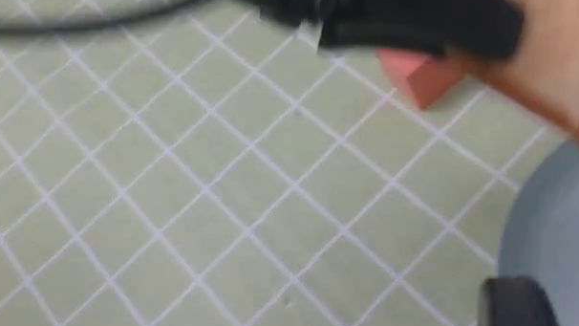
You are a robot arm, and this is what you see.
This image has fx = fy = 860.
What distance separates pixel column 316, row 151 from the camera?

About 532 millimeters.

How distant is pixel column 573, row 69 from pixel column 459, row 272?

About 151 millimeters.

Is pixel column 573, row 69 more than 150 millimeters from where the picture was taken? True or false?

True.

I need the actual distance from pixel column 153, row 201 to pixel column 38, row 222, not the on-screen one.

About 87 millimeters.

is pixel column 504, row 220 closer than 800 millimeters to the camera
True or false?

True.

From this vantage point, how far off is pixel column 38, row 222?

About 593 millimeters.

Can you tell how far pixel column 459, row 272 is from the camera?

About 452 millimeters.

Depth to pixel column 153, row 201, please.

About 563 millimeters.

